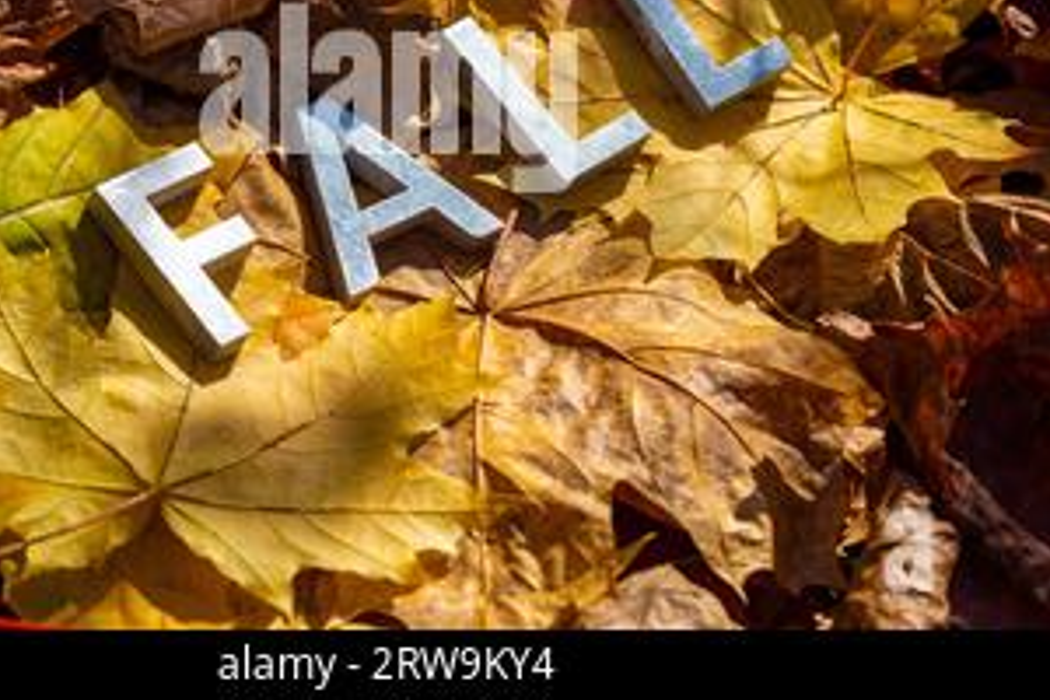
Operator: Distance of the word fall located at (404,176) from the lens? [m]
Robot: Around 0.67 m.
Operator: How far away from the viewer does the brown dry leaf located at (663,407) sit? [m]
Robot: Around 0.65 m.
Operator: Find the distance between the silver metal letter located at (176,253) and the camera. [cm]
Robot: Around 63 cm.
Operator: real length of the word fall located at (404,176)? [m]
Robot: Around 0.16 m.
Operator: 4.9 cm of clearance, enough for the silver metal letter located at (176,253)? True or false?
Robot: True.
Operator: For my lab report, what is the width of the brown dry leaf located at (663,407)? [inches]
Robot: Around 5 in.
